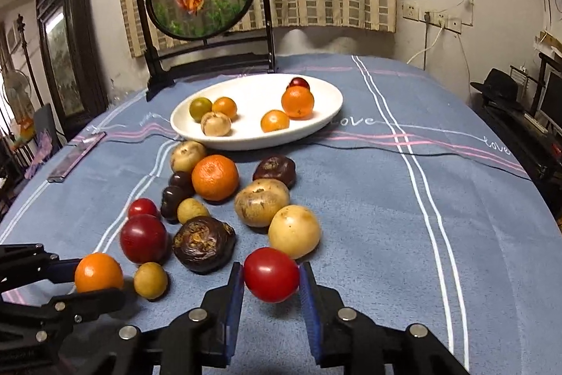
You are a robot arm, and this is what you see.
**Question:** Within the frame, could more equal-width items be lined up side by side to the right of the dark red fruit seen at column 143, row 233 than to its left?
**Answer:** Yes.

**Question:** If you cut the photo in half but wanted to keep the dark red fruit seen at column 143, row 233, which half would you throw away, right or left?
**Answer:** Right.

